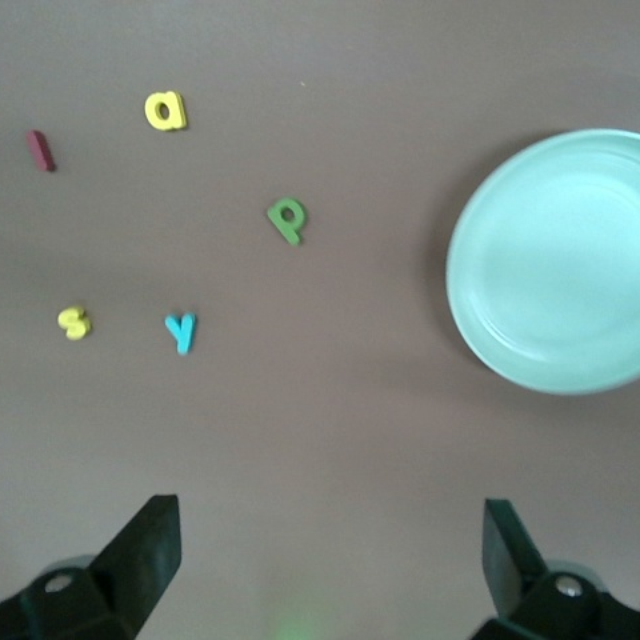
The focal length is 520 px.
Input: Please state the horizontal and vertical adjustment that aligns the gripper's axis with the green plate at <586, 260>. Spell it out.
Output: right by one hundred seventy-eight millimetres, up by seventy-nine millimetres
